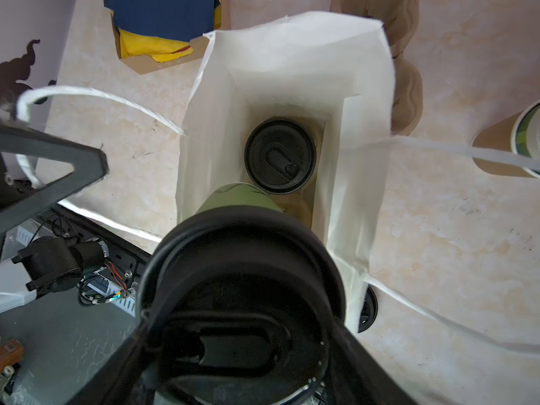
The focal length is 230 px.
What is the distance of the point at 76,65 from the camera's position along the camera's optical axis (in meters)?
0.449

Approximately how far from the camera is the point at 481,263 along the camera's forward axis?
38.1cm

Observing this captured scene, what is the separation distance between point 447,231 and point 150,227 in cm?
51.9

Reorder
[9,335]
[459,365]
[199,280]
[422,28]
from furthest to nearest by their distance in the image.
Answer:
[9,335] > [459,365] > [422,28] > [199,280]

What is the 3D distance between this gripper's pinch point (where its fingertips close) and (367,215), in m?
0.108

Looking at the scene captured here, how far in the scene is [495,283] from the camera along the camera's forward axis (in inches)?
14.99

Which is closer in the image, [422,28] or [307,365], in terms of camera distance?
[307,365]

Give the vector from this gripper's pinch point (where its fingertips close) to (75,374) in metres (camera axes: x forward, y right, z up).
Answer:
(0.397, -0.444, -0.335)

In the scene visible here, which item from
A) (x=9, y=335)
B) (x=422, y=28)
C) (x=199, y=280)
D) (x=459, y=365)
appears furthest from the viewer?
(x=9, y=335)

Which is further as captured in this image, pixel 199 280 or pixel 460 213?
pixel 460 213

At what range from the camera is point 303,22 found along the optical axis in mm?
140

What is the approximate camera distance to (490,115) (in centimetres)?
36.7

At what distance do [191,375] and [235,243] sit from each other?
1.75 inches

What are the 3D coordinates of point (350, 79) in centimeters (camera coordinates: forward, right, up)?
(18.2, 6.1, 9.0)

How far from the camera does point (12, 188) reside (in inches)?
4.70

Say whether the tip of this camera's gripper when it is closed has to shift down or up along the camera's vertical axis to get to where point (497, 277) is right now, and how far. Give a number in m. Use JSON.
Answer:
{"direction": "down", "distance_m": 0.054}

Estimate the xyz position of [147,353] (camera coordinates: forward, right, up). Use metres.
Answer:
(0.068, -0.038, -0.044)

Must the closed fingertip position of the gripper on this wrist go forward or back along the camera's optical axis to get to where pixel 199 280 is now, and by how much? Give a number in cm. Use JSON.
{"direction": "back", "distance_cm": 2.3}

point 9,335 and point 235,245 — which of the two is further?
point 9,335

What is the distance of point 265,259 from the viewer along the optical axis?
7.6cm

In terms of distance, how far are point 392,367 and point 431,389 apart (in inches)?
2.27

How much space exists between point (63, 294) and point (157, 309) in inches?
25.13

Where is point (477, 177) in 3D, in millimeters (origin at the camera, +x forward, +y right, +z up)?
(374, 297, 35)

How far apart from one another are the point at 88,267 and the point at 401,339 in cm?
56.9

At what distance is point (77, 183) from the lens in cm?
11.9

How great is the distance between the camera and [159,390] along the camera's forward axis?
7.4 centimetres

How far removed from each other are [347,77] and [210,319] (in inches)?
7.26
